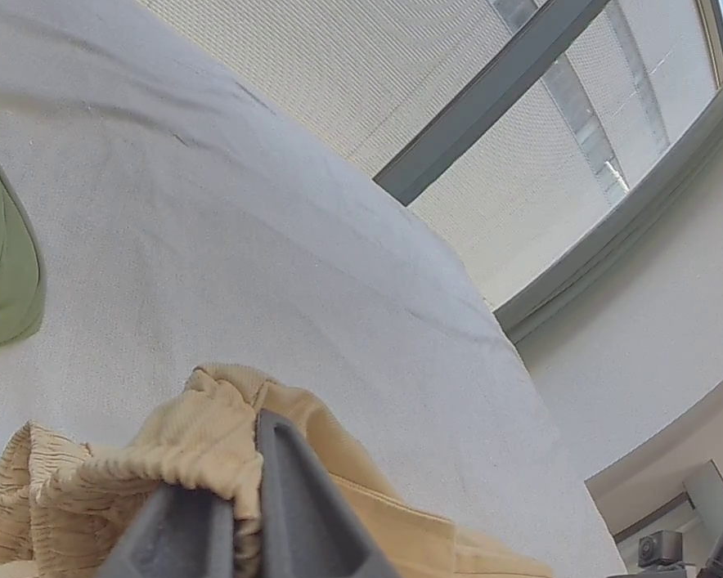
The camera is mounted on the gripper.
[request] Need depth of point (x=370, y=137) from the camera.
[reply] Looks like 57.5 in.
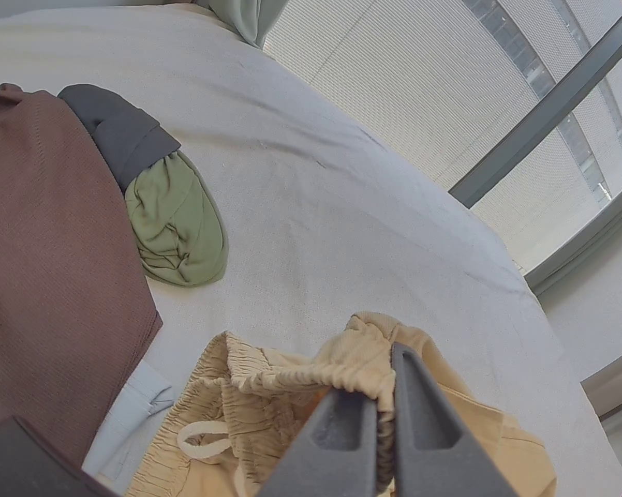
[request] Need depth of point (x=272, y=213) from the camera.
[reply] Looks like 15.0 in.
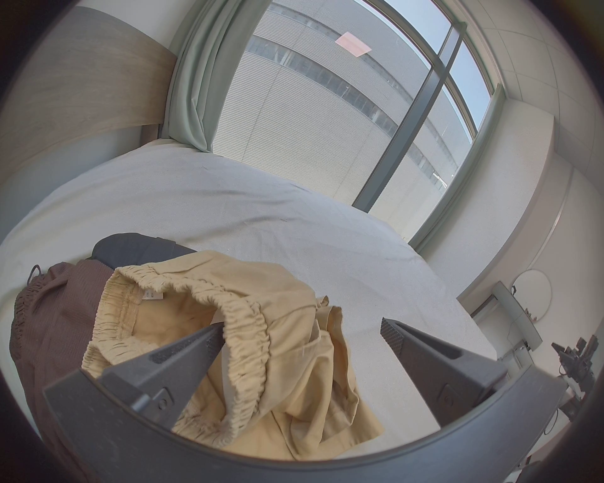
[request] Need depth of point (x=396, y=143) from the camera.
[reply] Looks like 44.2 in.
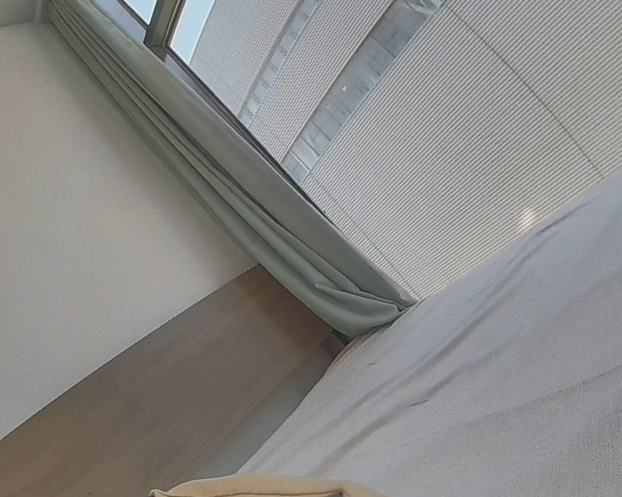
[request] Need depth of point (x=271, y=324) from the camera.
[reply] Looks like 51.4 in.
